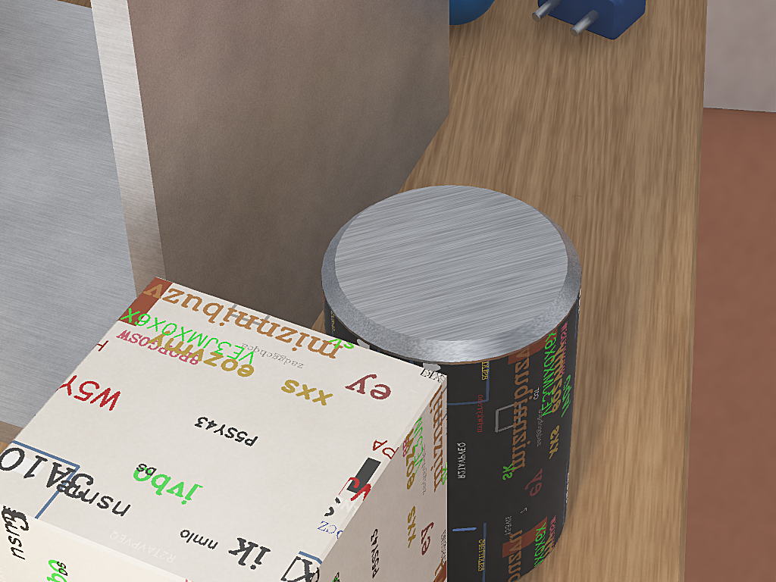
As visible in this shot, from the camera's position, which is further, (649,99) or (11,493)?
(649,99)

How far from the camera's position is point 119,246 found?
0.688m

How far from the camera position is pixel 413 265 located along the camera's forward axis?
529 millimetres

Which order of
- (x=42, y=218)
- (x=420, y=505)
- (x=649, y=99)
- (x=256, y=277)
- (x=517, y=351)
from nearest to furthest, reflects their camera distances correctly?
(x=420, y=505) < (x=517, y=351) < (x=256, y=277) < (x=42, y=218) < (x=649, y=99)

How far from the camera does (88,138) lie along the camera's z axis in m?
0.735

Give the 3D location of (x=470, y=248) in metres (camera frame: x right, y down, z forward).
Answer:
(0.024, -0.012, 0.534)

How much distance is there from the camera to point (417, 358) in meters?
0.507

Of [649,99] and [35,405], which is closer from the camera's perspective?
[35,405]

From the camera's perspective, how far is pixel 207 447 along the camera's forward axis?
1.259ft

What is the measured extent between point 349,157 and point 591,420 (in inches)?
4.96

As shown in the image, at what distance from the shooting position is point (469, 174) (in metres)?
0.731

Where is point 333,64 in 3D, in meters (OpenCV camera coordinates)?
(-0.018, -0.075, 0.625)

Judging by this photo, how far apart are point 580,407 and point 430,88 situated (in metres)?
0.157

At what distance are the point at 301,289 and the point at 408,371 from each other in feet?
0.835

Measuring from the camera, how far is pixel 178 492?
0.375 meters

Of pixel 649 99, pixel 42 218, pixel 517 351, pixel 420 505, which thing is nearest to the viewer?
pixel 420 505

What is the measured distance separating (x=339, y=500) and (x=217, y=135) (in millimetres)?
202

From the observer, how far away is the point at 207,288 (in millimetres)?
572

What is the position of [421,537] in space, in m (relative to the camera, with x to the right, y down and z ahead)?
(0.008, 0.055, 0.417)

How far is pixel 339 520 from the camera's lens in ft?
1.210

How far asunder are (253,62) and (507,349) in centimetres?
12.4

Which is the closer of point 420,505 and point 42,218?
point 420,505

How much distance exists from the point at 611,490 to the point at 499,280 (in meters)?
0.118
